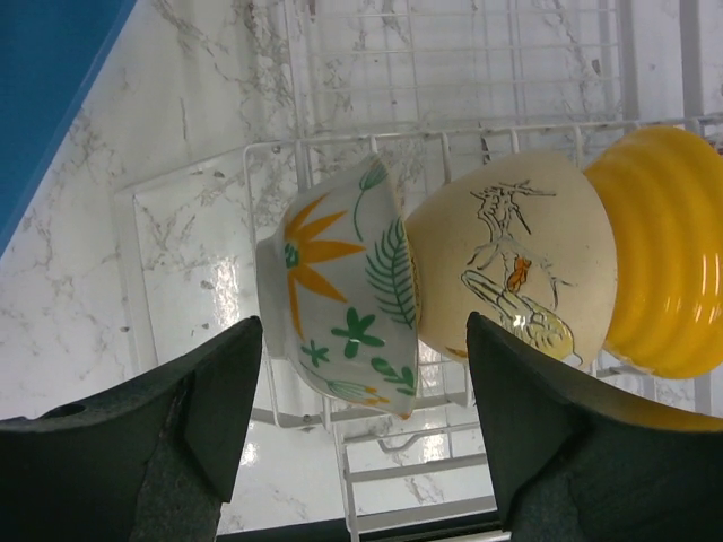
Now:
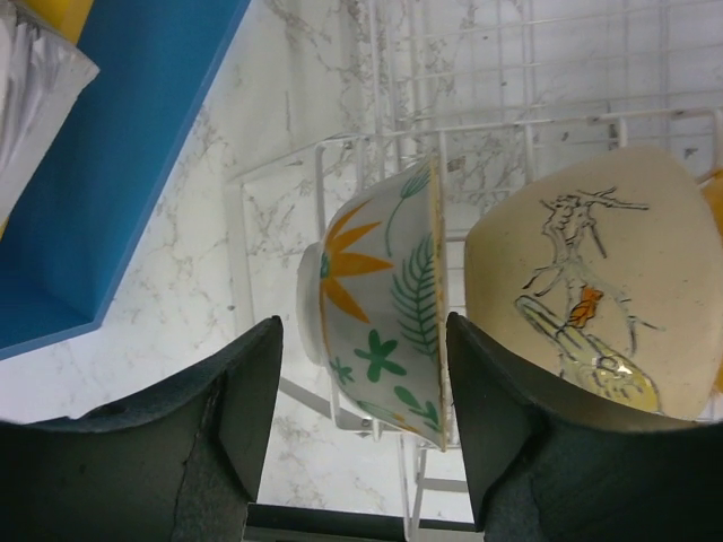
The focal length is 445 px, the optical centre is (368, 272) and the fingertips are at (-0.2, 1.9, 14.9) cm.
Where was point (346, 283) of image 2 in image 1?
[319, 268]
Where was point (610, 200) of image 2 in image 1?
[527, 189]
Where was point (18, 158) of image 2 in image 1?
out of view
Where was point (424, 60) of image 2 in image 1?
[321, 77]
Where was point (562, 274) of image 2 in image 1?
[498, 250]
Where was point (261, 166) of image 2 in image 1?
[158, 175]
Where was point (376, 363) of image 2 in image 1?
[354, 338]
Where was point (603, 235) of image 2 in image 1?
[526, 216]
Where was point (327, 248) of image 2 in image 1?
[290, 240]
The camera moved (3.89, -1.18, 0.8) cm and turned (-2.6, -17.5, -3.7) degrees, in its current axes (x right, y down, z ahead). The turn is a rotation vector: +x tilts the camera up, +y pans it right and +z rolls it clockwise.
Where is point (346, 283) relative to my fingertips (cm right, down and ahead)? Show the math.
In image 1: (319, 268)
Lens distortion: small
Corrected for the turn = (319, 268) rotated by (2.6, 17.5, 3.7) degrees = (457, 249)
Parallax in x = 457 - 346 = 111 px
Pixels from centre = 457 - 368 = 89 px
Depth = (focal length × move right - pixels from centre × move ahead) / parallax = (445 × 3.89 - 89 × 0.8) / 111 = (1731.05 - 71.2) / 111 = 1659.85 / 111 = 15.0 cm
Right of the camera = (x - centre x) × depth / focal length = (346 - 368) × 15.0 / 445 = -0.7 cm
Down from the camera = (y - centre y) × depth / focal length = (283 - 272) × 15.0 / 445 = 0.4 cm
Offset = (right, down, depth) - fingertips = (-0.7, 0.4, 15.0) - (-0.2, 1.9, 14.9) = (-0.5, -1.5, 0.1) cm
Would the fingertips close on that exact spot? maybe
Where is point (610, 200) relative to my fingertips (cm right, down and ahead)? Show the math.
In image 1: (527, 189)
Lens distortion: small
Corrected for the turn = (527, 189) rotated by (2.6, 17.5, 3.7) degrees = (715, 168)
Parallax in x = 715 - 610 = 105 px
Pixels from centre = 715 - 368 = 347 px
Depth = (focal length × move right - pixels from centre × move ahead) / parallax = (445 × 3.89 - 347 × 0.8) / 105 = (1731.05 - 277.6) / 105 = 1453.45 / 105 = 13.8 cm
Right of the camera = (x - centre x) × depth / focal length = (610 - 368) × 13.8 / 445 = 7.5 cm
Down from the camera = (y - centre y) × depth / focal length = (200 - 272) × 13.8 / 445 = -2.2 cm
Offset = (right, down, depth) - fingertips = (7.5, -2.2, 13.8) - (-0.2, 1.9, 14.9) = (7.7, -4.1, -1.1) cm
Would the fingertips close on that exact spot? no
